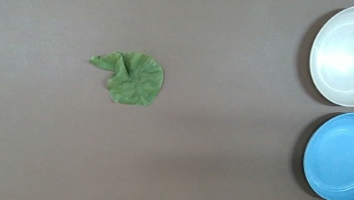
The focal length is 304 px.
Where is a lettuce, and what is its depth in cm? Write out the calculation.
Pixel: (131, 78)
Endpoints: (125, 104), (127, 52)
Size in pixels = sqrt((127 - 125)^2 + (104 - 52)^2) = 52 px
Real size ≈ 10.1 cm
Distance = focal length * real size / size in pixels = 304 * 10.1 / 52 = 59.0 cm
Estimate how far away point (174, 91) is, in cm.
62.1
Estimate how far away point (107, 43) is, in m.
0.60
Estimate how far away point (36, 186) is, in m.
0.64
